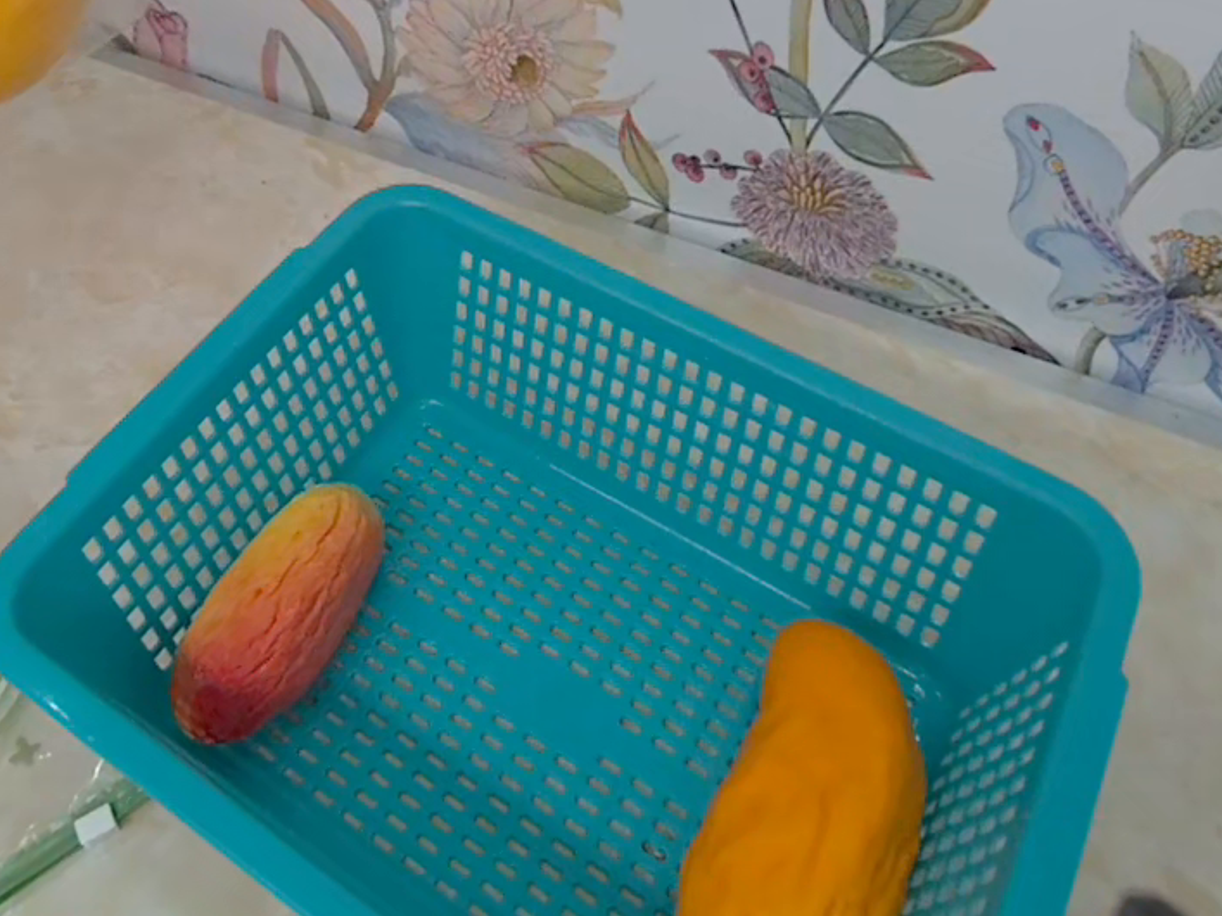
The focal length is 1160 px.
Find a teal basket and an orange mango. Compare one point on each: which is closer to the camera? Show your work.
Teal basket: at (640, 488), depth: about 54.2 cm
Orange mango: at (272, 626), depth: about 45.7 cm
Compare the depths: 45.7 < 54.2
Closer: orange mango
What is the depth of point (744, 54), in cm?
58.9
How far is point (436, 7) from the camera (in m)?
0.657
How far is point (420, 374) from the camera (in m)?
0.576
